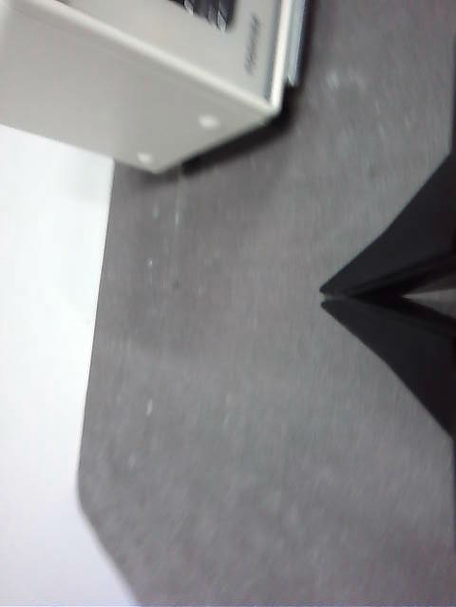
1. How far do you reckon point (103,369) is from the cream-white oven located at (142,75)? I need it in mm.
468mm.
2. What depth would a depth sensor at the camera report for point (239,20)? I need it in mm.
296mm.
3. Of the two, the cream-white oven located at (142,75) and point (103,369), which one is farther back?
Point (103,369).
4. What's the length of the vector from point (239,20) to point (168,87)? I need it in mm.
67mm.
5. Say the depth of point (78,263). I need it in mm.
690mm.
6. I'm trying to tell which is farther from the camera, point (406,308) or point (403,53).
Point (403,53).
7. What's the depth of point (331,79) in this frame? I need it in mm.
308mm.
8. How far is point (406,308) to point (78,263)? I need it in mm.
658mm.
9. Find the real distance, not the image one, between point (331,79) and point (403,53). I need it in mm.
60mm.
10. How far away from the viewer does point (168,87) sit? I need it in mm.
295mm.
